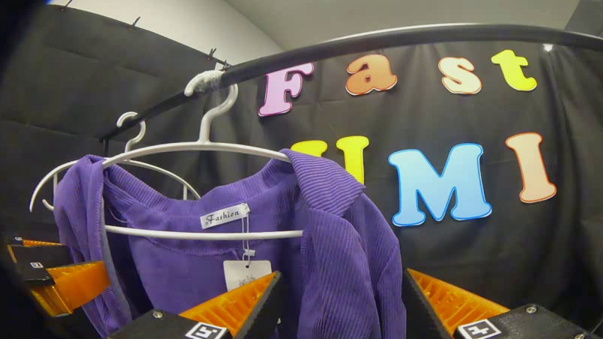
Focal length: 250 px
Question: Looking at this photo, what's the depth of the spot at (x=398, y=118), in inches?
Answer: 32.0 in.

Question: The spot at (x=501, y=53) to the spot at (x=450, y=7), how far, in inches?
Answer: 55.4 in.

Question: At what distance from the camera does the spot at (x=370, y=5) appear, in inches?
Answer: 65.6 in.

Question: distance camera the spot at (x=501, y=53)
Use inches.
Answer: 26.0 in.

